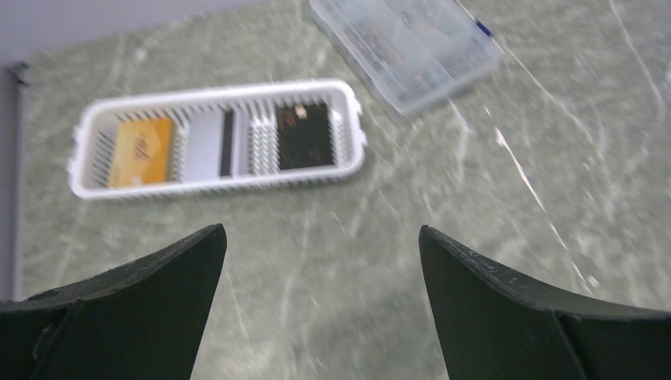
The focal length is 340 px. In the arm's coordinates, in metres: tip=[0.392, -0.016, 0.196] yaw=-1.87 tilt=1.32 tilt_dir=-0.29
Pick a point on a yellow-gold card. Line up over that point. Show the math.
Yellow-gold card: at (143, 150)
Spot straight below the gripper: (332, 294)
Offset right in the picture ≈ -0.196 m
Offset up in the picture ≈ 0.135 m
Picture right, in the arm's axes = (cos(yaw), sin(yaw)) = (cos(-1.87), sin(-1.87)) = (-0.295, -0.956)
Picture up, in the arm's axes = (-sin(yaw), cos(yaw)) = (0.956, -0.295)
Move = offset right × picture right + offset up × picture up = -0.196 × (-0.295, -0.956) + 0.135 × (0.956, -0.295) = (0.187, 0.148) m
Goal = tip + move = (0.392, -0.016) + (0.187, 0.148) = (0.579, 0.132) m
Distance to move = √(0.187² + 0.148²) = 0.238 m
Lined up before the move (within 0.02 m)? 0.238 ≥ 0.02, so no
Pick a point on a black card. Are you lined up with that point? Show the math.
Black card: at (304, 126)
Spot straight below the gripper: (332, 294)
Offset right in the picture ≈ -0.031 m
Offset up in the picture ≈ 0.164 m
Picture right, in the arm's axes = (cos(yaw), sin(yaw)) = (cos(-1.87), sin(-1.87)) = (-0.295, -0.956)
Picture up, in the arm's axes = (-sin(yaw), cos(yaw)) = (0.956, -0.295)
Move = offset right × picture right + offset up × picture up = -0.031 × (-0.295, -0.956) + 0.164 × (0.956, -0.295) = (0.166, -0.019) m
Goal = tip + move = (0.392, -0.016) + (0.166, -0.019) = (0.558, -0.035) m
Distance to move = √(0.166² + (-0.019)²) = 0.167 m
Lined up (within 0.02 m)? 0.167 ≥ 0.02, so no
